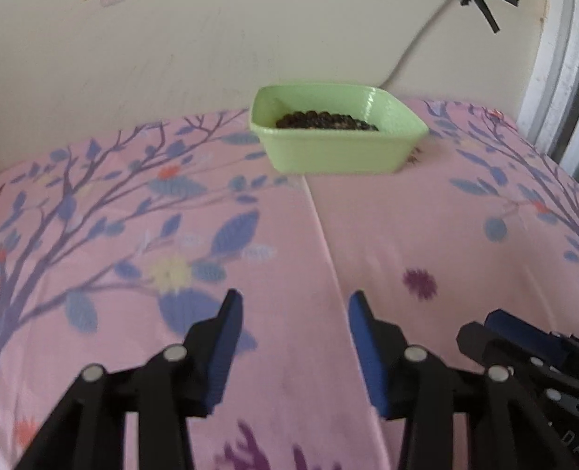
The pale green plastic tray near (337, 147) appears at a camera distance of 24.2 centimeters.
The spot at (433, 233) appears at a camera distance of 21.7 centimeters.
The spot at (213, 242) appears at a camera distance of 21.2 centimeters.
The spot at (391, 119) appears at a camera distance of 31.8 centimeters.
